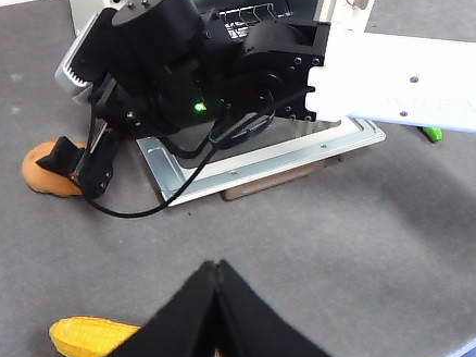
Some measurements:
| TCP correction for the yellow corn cob at x=92, y=341 (inches; positive means right and up) | [-4, -8] |
| the yellow corn cob at x=92, y=341 forward separation from the fingertips along the gripper's pointing direction (inches) | 10 |
